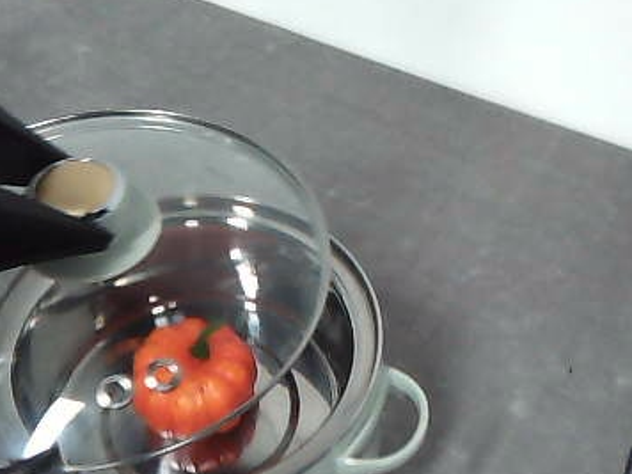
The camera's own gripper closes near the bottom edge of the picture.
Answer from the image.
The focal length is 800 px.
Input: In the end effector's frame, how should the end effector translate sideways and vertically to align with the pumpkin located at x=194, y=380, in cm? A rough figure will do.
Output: Left: 9 centimeters, down: 15 centimeters.
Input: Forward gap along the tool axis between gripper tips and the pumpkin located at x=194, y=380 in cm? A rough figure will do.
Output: 33 centimeters.
